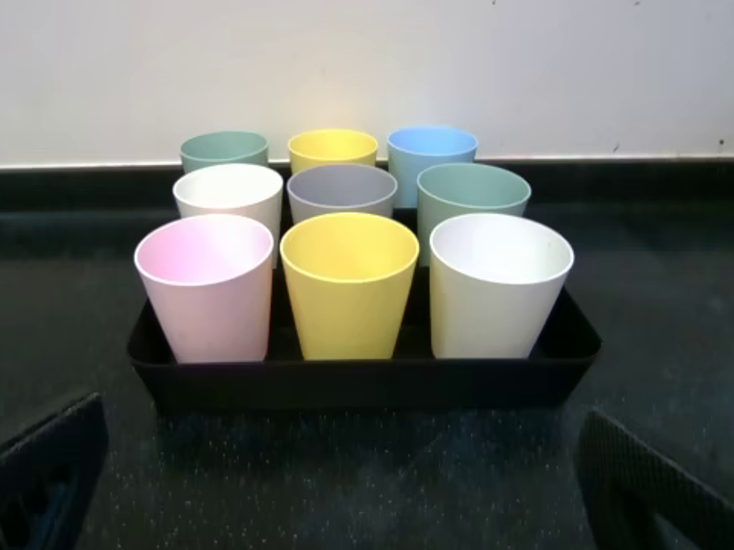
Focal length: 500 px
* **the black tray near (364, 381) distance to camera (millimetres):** 276
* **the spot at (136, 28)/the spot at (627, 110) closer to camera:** spot at (136, 28)
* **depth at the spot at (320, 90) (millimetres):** 466
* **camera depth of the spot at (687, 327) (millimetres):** 377
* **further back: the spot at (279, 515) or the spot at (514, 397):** spot at (514, 397)
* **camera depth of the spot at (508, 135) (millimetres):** 500
